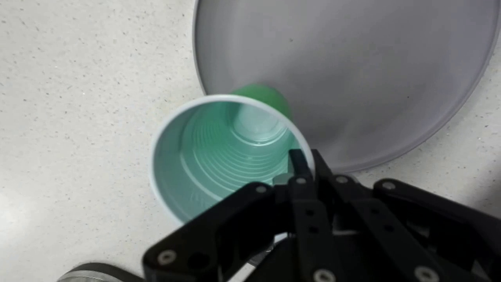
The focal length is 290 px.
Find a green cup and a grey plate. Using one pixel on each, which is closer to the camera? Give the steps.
Green cup: pixel (227, 137), depth: about 23.6 cm
Grey plate: pixel (374, 64), depth: about 26.7 cm
Comparison: 23.6 < 26.7
Closer to the camera: green cup
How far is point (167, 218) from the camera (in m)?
0.367
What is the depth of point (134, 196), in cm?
35.3
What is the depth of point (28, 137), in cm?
32.4
